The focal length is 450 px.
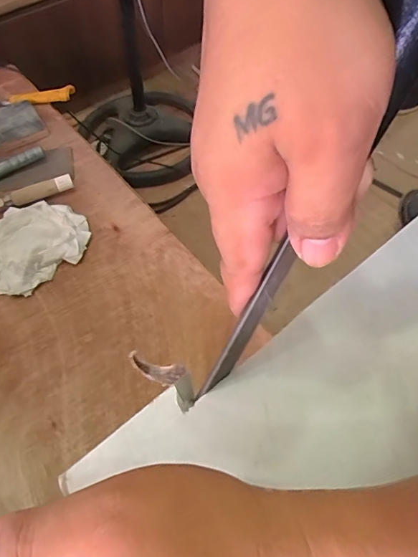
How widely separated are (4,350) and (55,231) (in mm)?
199

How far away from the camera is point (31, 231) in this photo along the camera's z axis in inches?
27.97

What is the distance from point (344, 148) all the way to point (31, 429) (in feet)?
1.788

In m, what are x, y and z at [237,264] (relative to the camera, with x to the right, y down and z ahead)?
(0.012, -0.006, 0.189)

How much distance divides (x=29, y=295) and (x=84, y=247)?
0.112 m

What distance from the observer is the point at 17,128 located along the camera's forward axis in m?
0.824

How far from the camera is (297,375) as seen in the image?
258 mm

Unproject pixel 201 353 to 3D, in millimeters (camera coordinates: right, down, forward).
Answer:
(-12, 101, 625)

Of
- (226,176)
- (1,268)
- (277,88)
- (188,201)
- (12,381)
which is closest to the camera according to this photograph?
(277,88)

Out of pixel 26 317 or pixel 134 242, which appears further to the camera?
pixel 134 242

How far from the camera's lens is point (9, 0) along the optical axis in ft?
3.356

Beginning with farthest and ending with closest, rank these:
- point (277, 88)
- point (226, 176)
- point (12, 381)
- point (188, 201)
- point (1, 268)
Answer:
1. point (188, 201)
2. point (1, 268)
3. point (12, 381)
4. point (226, 176)
5. point (277, 88)

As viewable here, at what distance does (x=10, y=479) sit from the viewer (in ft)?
1.726

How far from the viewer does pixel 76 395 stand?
0.590m

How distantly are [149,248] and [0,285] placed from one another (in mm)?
234

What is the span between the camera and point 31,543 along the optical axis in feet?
0.519

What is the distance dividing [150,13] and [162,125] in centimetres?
32.5

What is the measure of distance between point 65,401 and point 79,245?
0.238 metres

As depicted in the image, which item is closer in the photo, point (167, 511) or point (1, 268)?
point (167, 511)

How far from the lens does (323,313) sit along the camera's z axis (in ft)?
0.910

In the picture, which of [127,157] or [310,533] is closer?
[310,533]

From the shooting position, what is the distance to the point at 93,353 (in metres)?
0.620

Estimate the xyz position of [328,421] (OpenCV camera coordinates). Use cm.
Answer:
(6.2, 7.4, 24.6)
